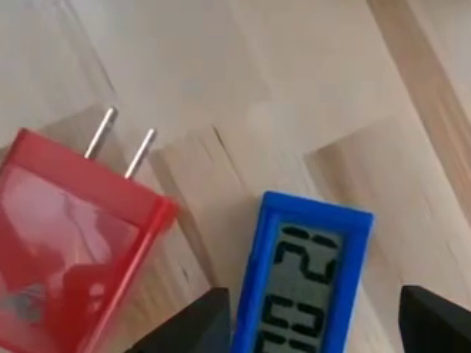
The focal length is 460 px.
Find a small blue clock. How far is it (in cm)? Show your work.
Position in the image: (300, 299)
Endpoints: (243, 289), (351, 312)
Apparent size = √((351 − 243)² + (312 − 289)²) = 110 px
Actual size ≈ 3.2 cm
Distance = focal length × actual size ÷ apparent size = 460 × 3.2 ÷ 110 = 13.4 cm
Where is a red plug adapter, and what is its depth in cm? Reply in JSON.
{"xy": [50, 259], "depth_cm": 11.5}
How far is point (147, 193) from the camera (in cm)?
12.1
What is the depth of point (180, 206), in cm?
14.7
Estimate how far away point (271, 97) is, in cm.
15.0
